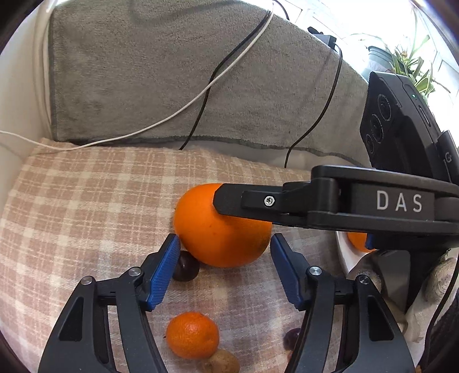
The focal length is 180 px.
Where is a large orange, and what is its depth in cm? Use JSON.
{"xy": [219, 240], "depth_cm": 10.8}
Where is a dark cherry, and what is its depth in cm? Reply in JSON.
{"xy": [187, 267], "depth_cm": 12.1}
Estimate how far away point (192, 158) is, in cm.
20.9
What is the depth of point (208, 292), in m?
0.128
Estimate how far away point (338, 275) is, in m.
0.174
